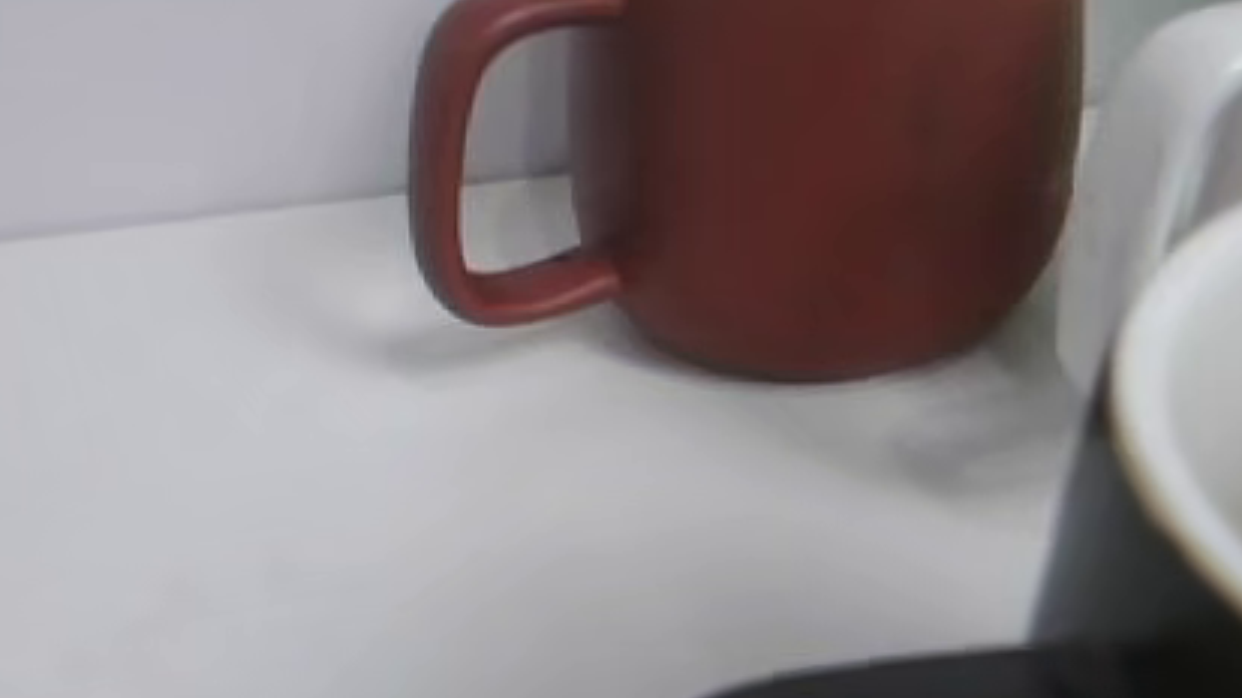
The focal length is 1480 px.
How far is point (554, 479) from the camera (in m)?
0.24
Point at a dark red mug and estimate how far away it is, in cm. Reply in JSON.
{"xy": [825, 100], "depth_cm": 22.3}
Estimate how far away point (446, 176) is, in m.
0.23
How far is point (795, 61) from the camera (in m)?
0.22
